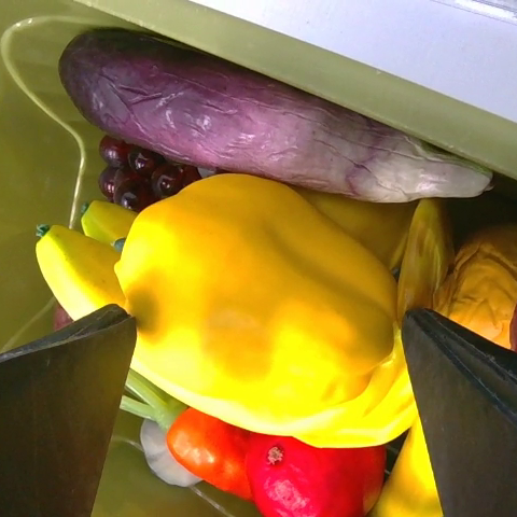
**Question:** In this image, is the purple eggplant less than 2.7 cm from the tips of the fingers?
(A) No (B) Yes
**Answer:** A

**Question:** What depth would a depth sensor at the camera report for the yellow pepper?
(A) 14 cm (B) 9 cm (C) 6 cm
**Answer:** A

